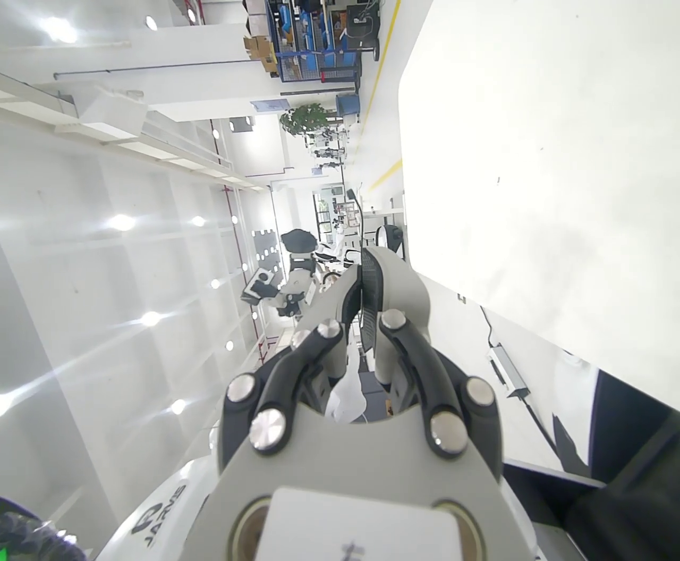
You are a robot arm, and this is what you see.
### So how far away from us is pixel column 612, row 121 in this picture? In inches, please. Number only.
8.0

### From where the camera stands, is pixel column 503, row 159 or pixel column 575, row 530 closer?
pixel column 503, row 159

### distance camera pixel column 85, row 91
In inches, please. Number only.
150.4

### Tell me how far into the scene pixel column 234, row 443 sits, measured from the camera. In inches, please. Number only.
2.4

### Which is at less depth: pixel column 291, row 193 or pixel column 514, row 186?
pixel column 514, row 186

